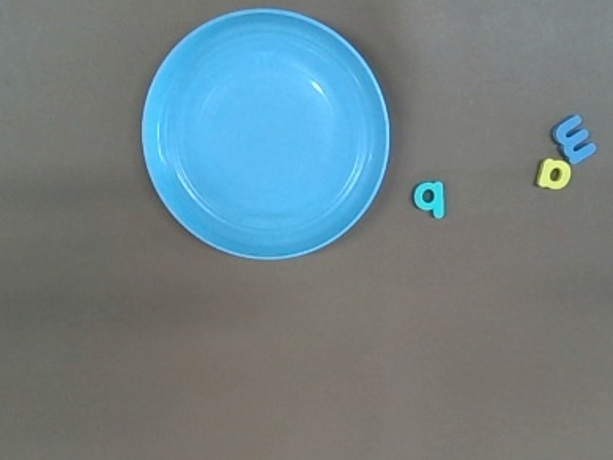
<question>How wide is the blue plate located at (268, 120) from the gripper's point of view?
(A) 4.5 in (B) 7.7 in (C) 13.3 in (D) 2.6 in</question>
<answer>B</answer>
